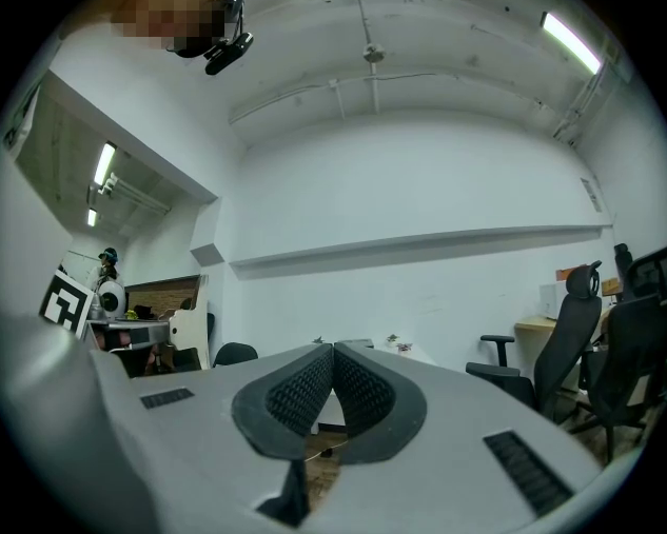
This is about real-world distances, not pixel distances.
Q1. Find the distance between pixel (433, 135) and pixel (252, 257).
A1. 2.054 metres.

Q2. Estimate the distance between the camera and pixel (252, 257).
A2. 1.255 metres.

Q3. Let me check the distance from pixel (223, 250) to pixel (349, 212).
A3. 1.159 metres.

